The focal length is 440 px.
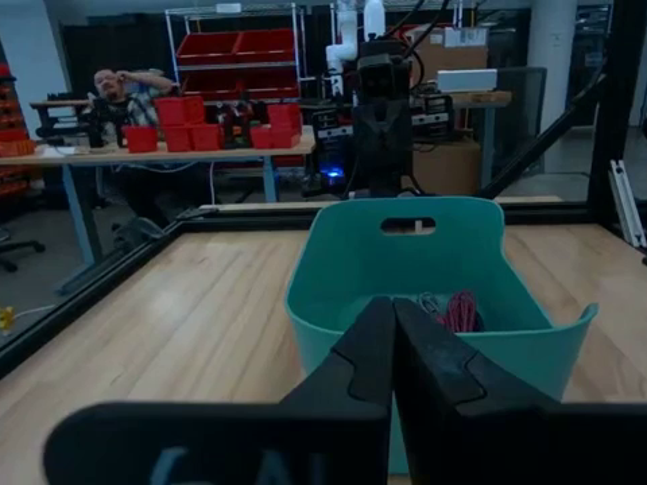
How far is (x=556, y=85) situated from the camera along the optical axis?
4.360 m

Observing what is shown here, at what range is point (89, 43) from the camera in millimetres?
4824

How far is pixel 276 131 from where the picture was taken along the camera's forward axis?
7.559ft

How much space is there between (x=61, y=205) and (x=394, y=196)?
190.45 inches

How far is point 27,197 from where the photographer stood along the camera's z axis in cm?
458.5

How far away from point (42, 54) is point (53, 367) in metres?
5.478

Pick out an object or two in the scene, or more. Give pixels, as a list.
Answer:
- seated person [126,101]

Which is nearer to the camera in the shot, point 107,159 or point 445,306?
point 445,306

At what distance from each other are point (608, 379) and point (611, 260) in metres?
0.280

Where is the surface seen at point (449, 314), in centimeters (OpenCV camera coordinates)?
(11.5, 6.6, 39.1)

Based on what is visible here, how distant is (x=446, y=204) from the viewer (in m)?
0.432

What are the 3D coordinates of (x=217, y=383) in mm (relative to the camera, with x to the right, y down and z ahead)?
(-94, 126, 396)

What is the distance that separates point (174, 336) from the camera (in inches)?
18.76

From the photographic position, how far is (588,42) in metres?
4.323

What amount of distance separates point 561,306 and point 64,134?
9.770 ft

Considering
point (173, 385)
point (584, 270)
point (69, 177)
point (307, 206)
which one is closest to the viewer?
point (173, 385)

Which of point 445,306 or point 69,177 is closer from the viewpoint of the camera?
point 445,306

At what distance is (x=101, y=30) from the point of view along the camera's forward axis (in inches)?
188.65
